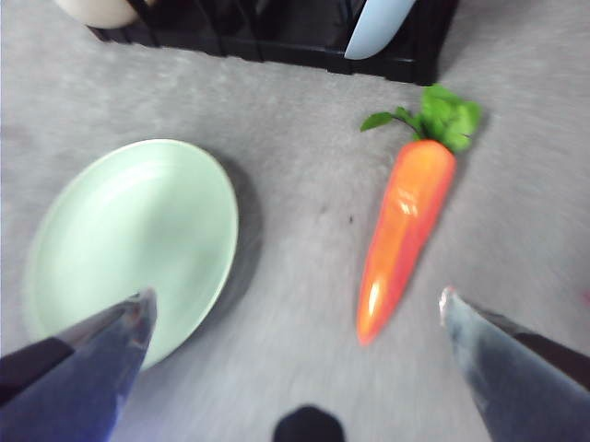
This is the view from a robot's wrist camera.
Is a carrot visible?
Yes.
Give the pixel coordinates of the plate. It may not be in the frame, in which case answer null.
column 129, row 230
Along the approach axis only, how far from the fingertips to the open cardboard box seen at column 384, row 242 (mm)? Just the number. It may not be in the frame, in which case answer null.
null
